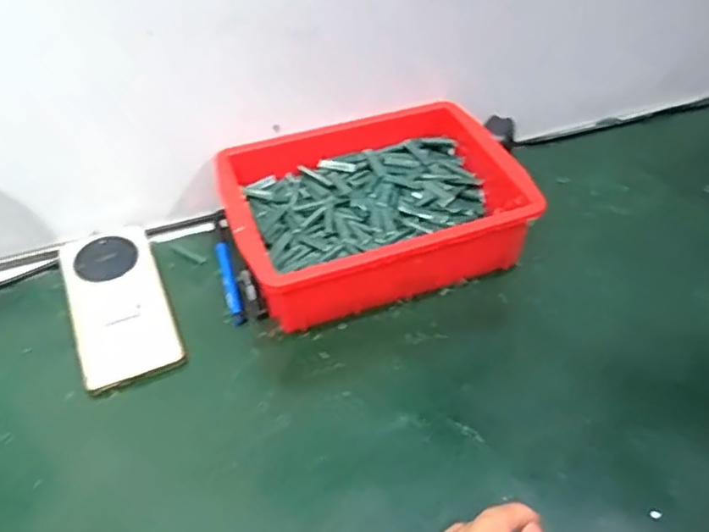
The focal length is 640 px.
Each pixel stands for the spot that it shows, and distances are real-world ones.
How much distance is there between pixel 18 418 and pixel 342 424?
0.776 ft

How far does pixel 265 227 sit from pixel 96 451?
23.7 centimetres

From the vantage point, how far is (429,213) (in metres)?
0.596

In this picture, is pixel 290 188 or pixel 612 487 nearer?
pixel 612 487

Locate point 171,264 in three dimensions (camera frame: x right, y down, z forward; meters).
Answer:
(-0.165, -0.001, 0.574)

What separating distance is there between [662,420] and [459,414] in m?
0.150

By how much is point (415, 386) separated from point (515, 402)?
75 millimetres

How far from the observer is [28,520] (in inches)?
16.29

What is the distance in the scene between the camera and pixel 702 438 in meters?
0.461

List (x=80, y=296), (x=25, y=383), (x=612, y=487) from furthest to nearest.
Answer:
1. (x=80, y=296)
2. (x=25, y=383)
3. (x=612, y=487)

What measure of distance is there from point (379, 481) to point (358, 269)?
155 millimetres

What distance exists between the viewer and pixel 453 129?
61.9 cm

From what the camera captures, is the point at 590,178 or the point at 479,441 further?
the point at 590,178

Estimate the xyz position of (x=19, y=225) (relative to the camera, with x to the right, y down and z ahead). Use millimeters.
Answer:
(-297, -36, 563)

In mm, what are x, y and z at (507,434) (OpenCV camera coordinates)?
(110, 121, 456)

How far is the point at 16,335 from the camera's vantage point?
52.0cm

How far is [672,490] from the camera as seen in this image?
0.431 metres

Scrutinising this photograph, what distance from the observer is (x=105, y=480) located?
431mm

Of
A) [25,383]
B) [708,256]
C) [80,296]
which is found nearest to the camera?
[25,383]

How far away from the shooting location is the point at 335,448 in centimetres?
45.0

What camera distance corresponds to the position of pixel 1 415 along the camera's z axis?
0.466 metres

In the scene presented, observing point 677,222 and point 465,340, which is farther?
point 677,222

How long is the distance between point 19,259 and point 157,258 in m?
0.123
